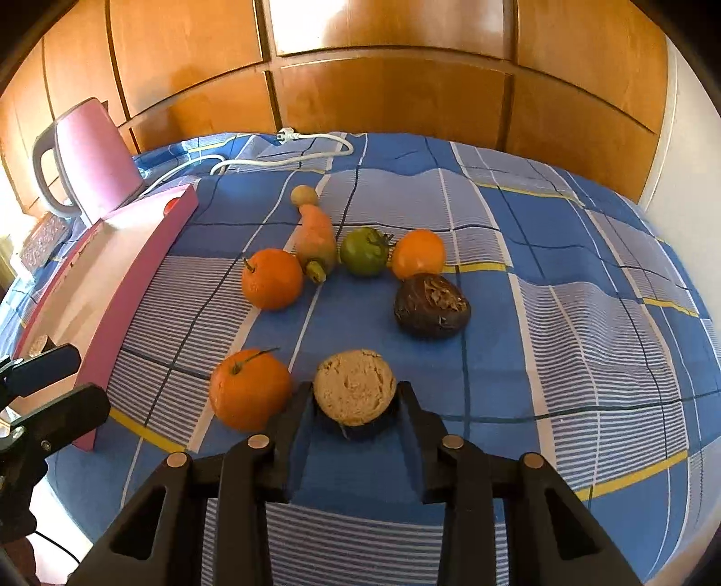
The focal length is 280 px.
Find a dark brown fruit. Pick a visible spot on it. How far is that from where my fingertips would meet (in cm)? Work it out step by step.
Where the fingertips would meet: pixel (355, 390), depth ~ 12.9 cm
Dark brown fruit: pixel (429, 308), depth ~ 14.0 cm
Ahead = object depth - fingertip depth = 14.0 - 12.9 = 1.1 cm
Right of the fingertips ~ 3.8 cm
Down from the fingertips ~ -4.0 cm
Total distance = sqrt(ahead**2 + right**2 + down**2) = sqrt(1.1**2 + 3.8**2 + (-4.0)**2) = 5.6 cm
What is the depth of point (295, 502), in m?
0.098
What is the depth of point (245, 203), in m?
0.263
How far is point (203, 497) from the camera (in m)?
0.061
